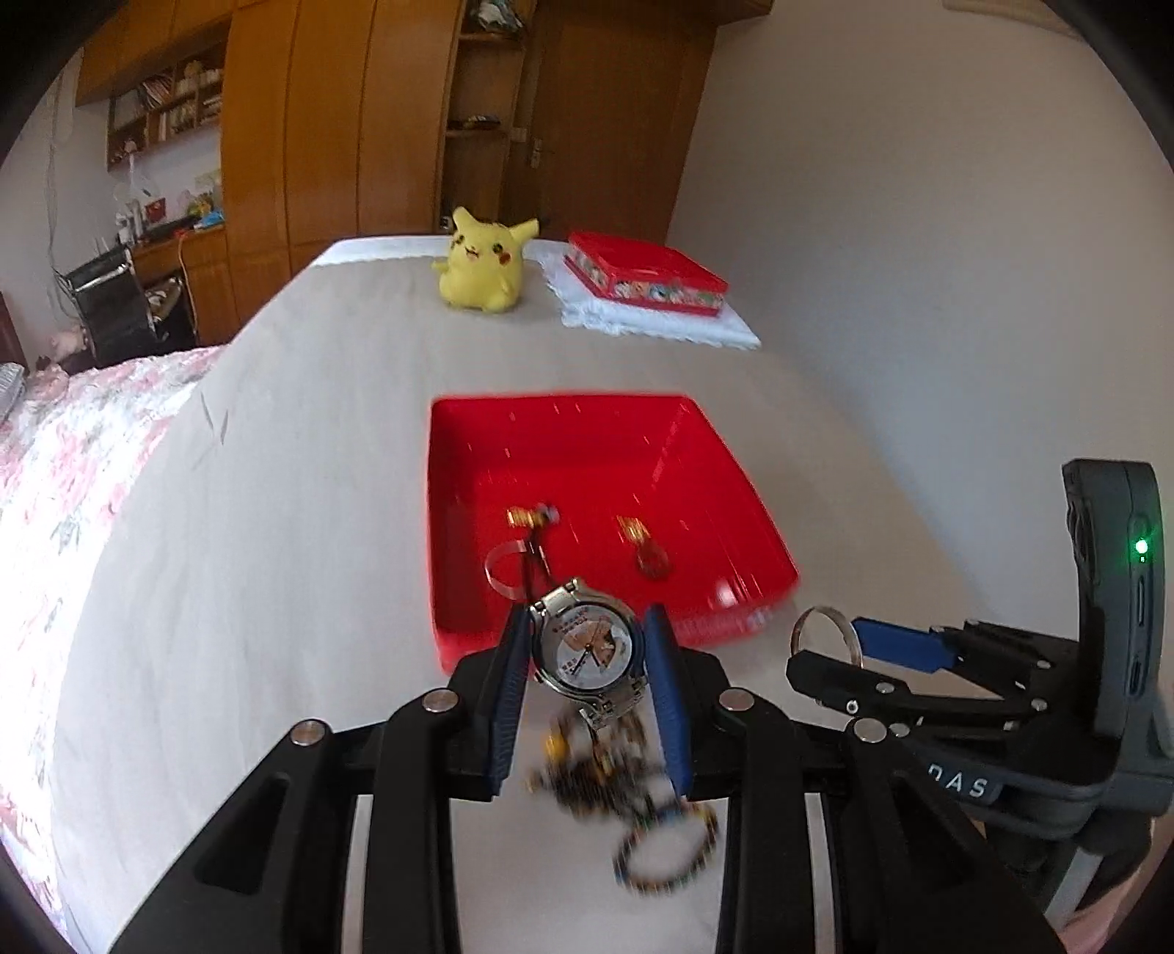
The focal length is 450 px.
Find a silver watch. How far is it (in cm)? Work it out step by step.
Pixel: (588, 641)
Opposite edges: (553, 689), (627, 606)
Apparent span = sqrt((627 - 553)**2 + (689 - 606)**2) = 111 px
True span ~ 3.0 cm
Distance = focal length * true span / apparent span = 450 * 3.0 / 111 = 12.2 cm
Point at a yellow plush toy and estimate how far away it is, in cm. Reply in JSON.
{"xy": [483, 269], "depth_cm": 57.1}
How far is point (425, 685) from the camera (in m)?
0.27
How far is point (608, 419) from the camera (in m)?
0.43
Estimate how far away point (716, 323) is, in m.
0.72
